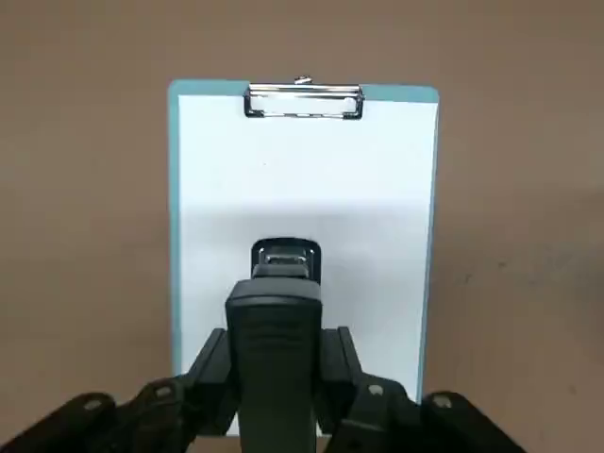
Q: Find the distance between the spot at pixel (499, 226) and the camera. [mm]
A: Looks like 313 mm.
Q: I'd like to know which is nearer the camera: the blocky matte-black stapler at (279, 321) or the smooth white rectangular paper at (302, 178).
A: The blocky matte-black stapler sits closer.
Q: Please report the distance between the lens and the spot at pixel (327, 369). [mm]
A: Somewhere near 115 mm.
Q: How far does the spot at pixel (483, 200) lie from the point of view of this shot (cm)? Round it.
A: I'd estimate 31 cm.
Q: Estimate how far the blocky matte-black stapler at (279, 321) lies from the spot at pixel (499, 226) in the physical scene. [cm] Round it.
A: Just about 27 cm.
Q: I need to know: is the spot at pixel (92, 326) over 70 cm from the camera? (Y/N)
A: N
